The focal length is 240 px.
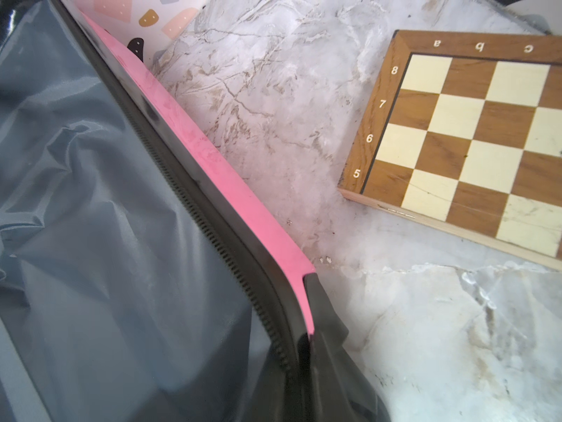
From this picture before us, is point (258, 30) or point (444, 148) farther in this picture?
point (258, 30)

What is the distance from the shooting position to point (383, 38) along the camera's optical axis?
0.204m

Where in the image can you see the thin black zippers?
(198, 218)

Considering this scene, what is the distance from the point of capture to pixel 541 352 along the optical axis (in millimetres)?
126

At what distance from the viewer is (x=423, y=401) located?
5.74 inches

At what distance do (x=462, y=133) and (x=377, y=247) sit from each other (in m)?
0.088

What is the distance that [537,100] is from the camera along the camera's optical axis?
0.410ft

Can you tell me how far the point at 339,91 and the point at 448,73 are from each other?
0.289 feet

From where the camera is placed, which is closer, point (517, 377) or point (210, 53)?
point (517, 377)

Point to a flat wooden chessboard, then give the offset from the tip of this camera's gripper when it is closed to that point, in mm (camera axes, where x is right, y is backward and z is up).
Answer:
[513,147], offset (127, -31, 85)

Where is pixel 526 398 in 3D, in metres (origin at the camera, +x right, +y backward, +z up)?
(0.142, -0.126, -0.101)

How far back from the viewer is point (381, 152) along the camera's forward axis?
6.19 inches

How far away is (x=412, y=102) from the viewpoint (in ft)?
0.507

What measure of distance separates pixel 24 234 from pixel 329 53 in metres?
0.358

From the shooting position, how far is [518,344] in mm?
131

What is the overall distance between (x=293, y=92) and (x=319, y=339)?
213 mm

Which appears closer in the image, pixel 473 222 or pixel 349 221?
pixel 473 222

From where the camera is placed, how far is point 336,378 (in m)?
0.069

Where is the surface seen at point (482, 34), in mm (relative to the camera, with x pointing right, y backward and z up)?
(131, -143, 107)
